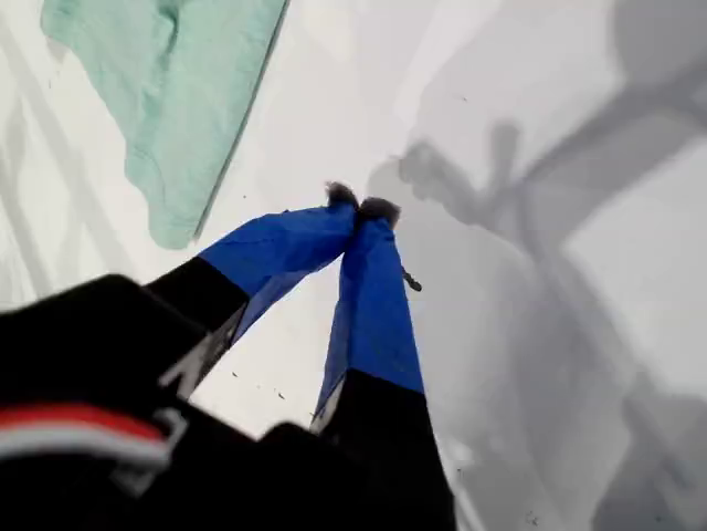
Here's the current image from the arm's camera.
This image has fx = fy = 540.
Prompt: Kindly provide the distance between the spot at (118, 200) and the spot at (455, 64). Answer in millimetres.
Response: ~247mm

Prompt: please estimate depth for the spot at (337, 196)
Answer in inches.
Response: ~8.4in

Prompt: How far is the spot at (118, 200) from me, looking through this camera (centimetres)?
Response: ~34.1cm

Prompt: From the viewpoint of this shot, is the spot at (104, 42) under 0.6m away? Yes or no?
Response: Yes

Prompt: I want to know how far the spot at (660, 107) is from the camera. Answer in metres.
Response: ~0.136m

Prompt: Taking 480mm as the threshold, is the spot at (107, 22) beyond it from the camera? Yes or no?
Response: No

